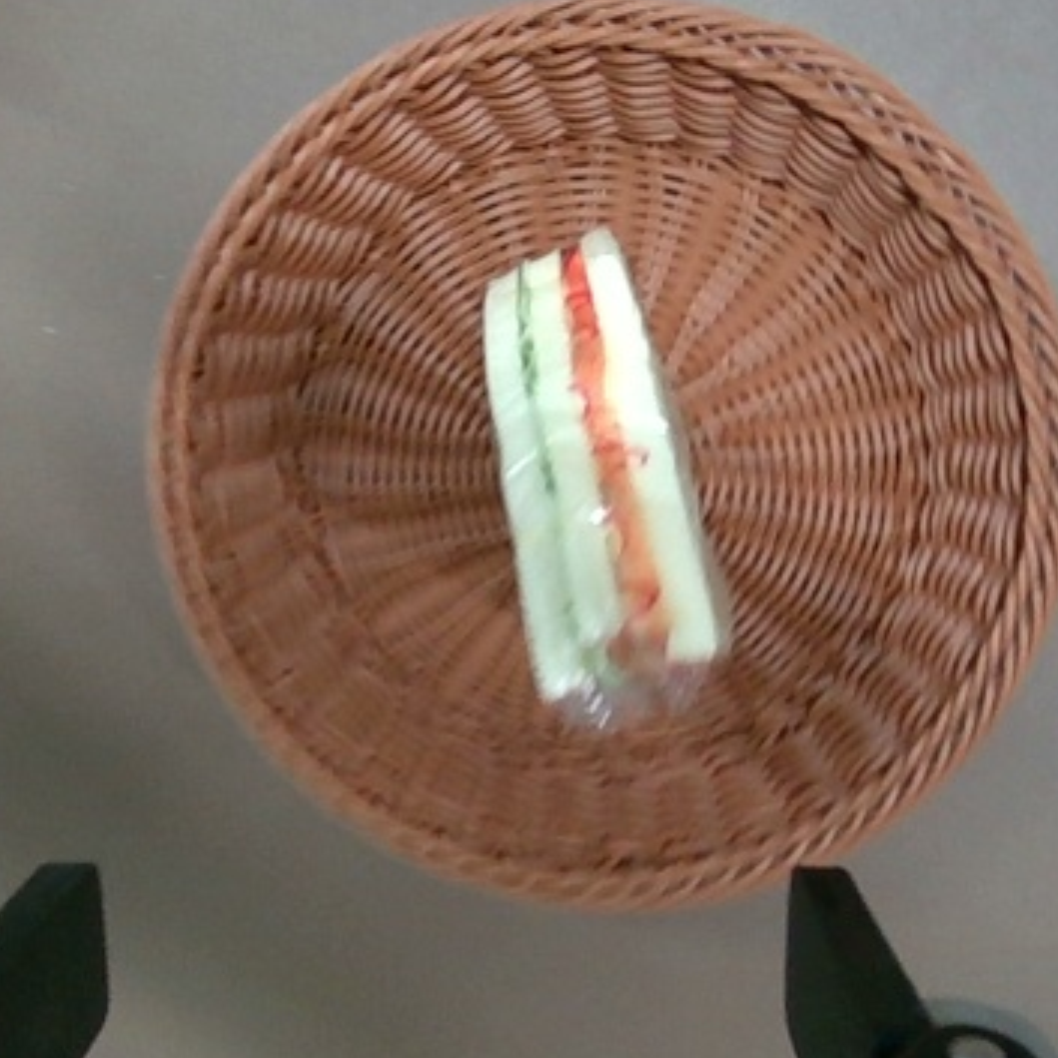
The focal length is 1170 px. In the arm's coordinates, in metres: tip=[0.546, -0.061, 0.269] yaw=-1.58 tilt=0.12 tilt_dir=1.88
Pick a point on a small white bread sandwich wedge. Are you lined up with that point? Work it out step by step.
Small white bread sandwich wedge: at (600, 481)
Where the gripper would land: (557, 593)
Gap right in the picture ≈ 0.010 m
Gap up in the picture ≈ 0.027 m
Picture right, in the arm's axes = (cos(yaw), sin(yaw)) = (cos(-1.58), sin(-1.58)) = (-0.009, -1.000)
Picture up, in the arm's axes = (-sin(yaw), cos(yaw)) = (1.000, -0.009)
Move = gap right * picture right + gap up * picture up = 0.010 * (-0.009, -1.000) + 0.027 * (1.000, -0.009) = (0.027, -0.010) m
New position = tip + move = (0.546, -0.061) + (0.027, -0.010) = (0.573, -0.071) m
Length of the move = sqrt(0.027^2 + (-0.010)^2) = 0.029 m
Lined up (within 0.02 m)? 0.029 >= 0.02, so no
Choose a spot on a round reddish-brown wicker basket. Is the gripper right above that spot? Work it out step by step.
Round reddish-brown wicker basket: at (894, 675)
Where the gripper would land: (557, 593)
Gap right in the picture ≈ 0.105 m
Gap up in the picture ≈ -0.051 m
Picture right, in the arm's axes = (cos(yaw), sin(yaw)) = (cos(-1.58), sin(-1.58)) = (-0.009, -1.000)
Picture up, in the arm's axes = (-sin(yaw), cos(yaw)) = (1.000, -0.009)
Move = gap right * picture right + gap up * picture up = 0.105 * (-0.009, -1.000) + (-0.051) * (1.000, -0.009) = (-0.052, -0.105) m
New position = tip + move = (0.546, -0.061) + (-0.052, -0.105) = (0.494, -0.166) m
Length of the move = sqrt((-0.052)^2 + (-0.105)^2) = 0.117 m
Lined up (within 0.02 m)? 0.117 >= 0.02, so no
